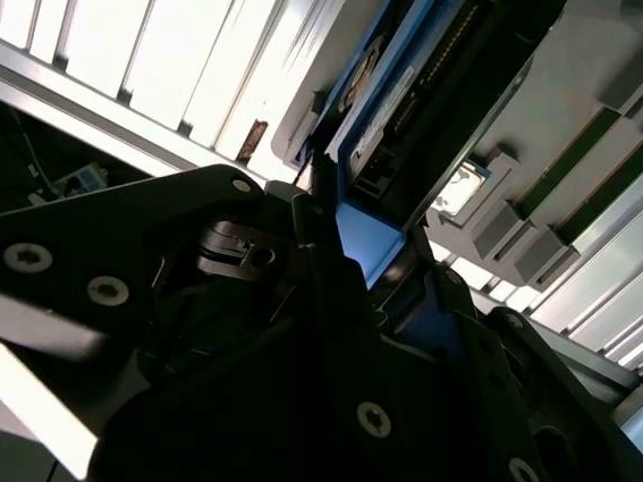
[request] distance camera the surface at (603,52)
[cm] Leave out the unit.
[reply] 24.0
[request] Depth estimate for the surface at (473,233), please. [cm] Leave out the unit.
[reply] 29.7
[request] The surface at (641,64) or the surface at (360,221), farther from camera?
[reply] surface at (641,64)
